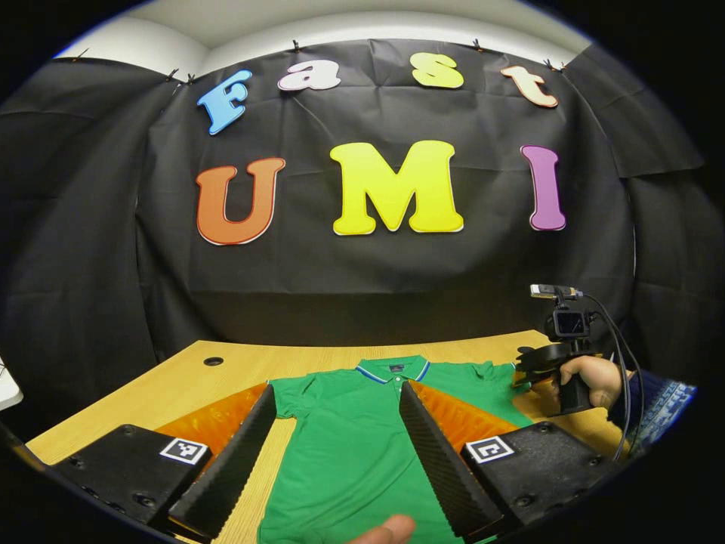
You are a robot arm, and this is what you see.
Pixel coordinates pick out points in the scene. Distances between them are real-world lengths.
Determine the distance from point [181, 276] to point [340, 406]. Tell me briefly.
About 61.7 centimeters.
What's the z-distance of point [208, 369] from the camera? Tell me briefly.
It's about 45.3 centimeters away.
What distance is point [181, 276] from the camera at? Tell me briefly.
58.9 centimeters.
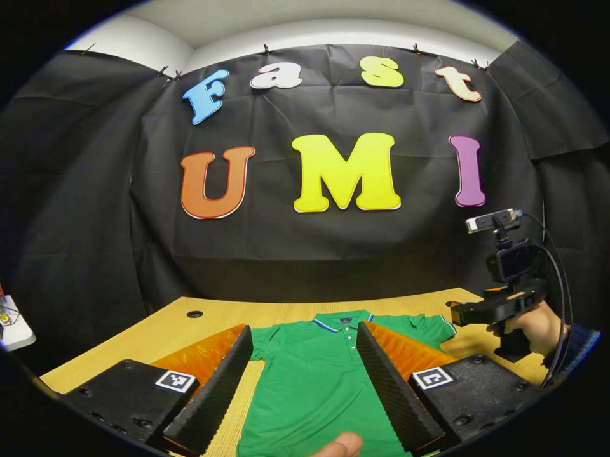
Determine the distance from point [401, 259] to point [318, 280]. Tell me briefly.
About 29.9 centimeters.
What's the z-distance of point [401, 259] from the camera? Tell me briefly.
It's about 64.1 centimeters away.
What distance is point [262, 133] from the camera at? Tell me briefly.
63.6 centimeters.
